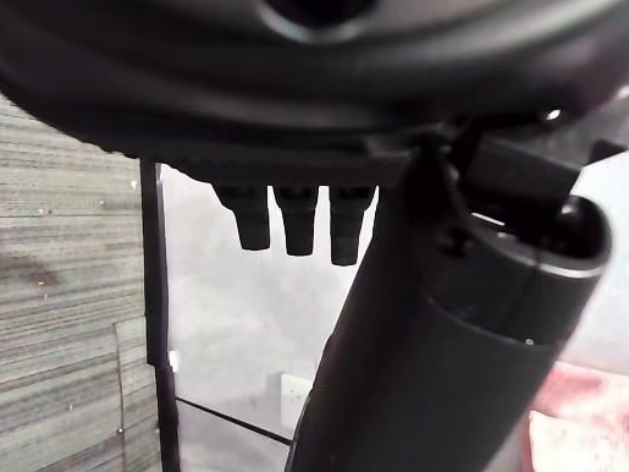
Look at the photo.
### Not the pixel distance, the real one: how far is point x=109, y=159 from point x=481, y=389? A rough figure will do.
77cm

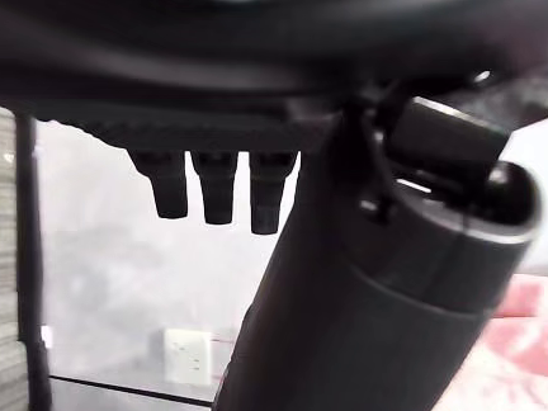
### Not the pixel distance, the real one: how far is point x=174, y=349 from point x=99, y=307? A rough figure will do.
17cm

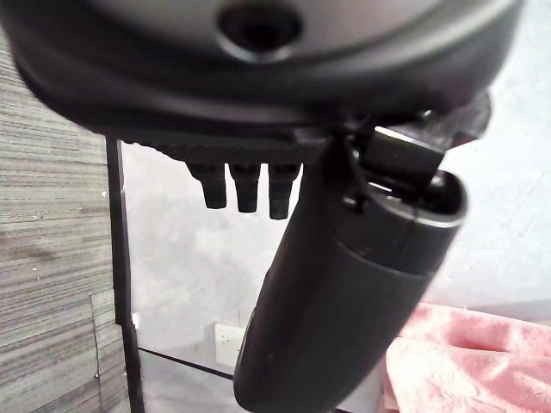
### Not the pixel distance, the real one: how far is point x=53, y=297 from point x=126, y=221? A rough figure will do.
23cm

